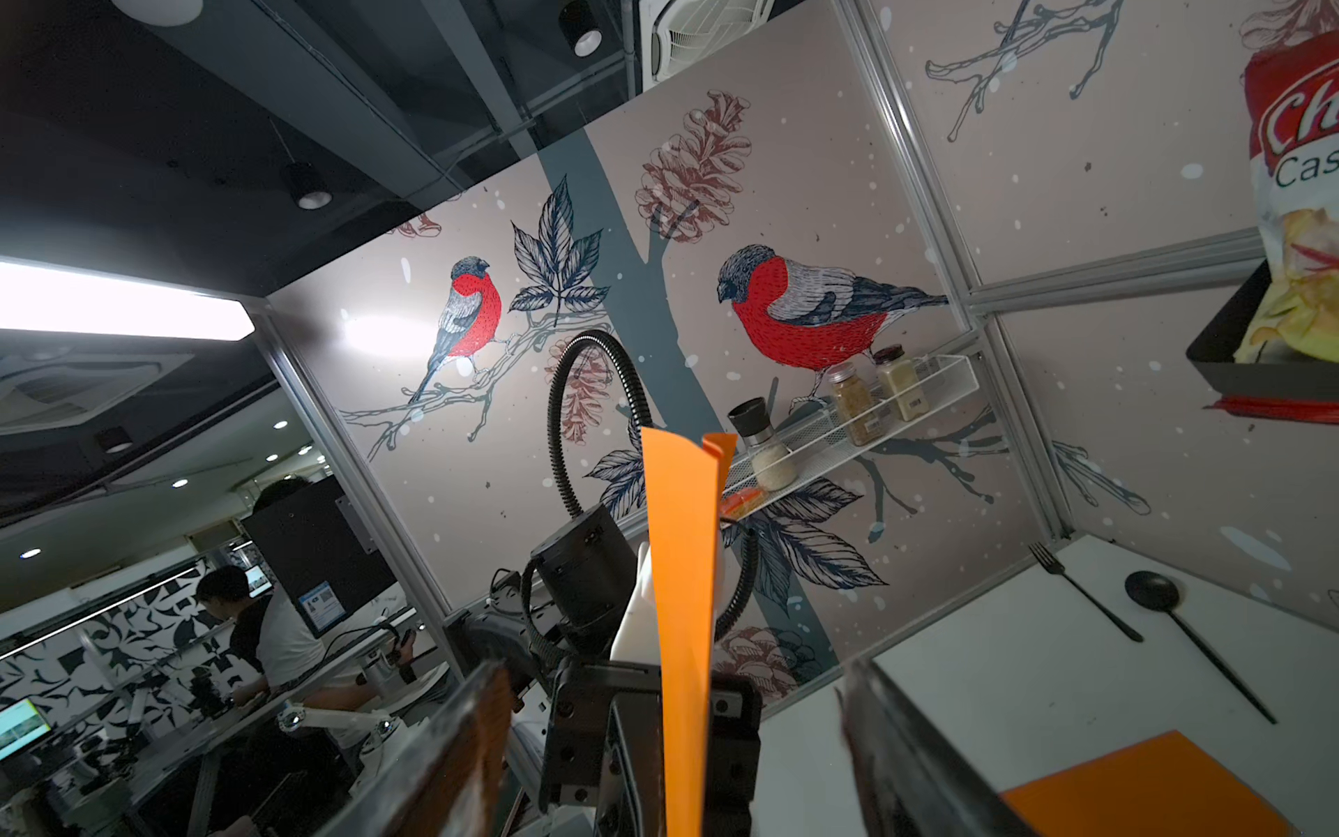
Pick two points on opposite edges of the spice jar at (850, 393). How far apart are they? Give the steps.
True size ≈ 12.1 cm
Opposite edges: (838, 363), (869, 441)
Size in pixels = √((869 - 838)² + (441 - 363)²) = 84 px
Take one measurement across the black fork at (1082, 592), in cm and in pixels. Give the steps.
True size ≈ 19.9 cm
Opposite edges: (1031, 544), (1134, 641)
Size in pixels = √((1134 - 1031)² + (641 - 544)²) = 141 px
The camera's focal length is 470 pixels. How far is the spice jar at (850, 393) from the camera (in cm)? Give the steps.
Distance from the camera = focal length · true size / size in pixels = 470 · 12.1 / 84 = 67.7 cm
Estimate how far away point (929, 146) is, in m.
0.757
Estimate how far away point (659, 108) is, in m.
0.757
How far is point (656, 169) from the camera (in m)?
0.766
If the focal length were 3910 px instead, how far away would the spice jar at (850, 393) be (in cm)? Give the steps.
Distance from the camera = focal length · true size / size in pixels = 3910 · 12.1 / 84 = 563.2 cm
